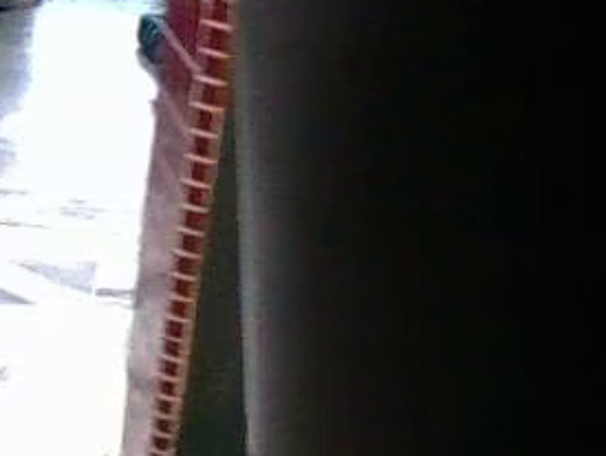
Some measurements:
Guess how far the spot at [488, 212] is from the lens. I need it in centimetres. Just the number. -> 6.1
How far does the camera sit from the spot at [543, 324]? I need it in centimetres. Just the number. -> 6.1
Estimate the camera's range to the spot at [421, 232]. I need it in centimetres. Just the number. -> 6.3
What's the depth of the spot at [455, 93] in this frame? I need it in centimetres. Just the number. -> 6.2
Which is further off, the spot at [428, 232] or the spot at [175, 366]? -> spot at [175, 366]
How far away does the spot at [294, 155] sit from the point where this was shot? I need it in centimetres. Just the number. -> 6.9
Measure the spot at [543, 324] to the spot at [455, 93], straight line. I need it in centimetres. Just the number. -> 1.7
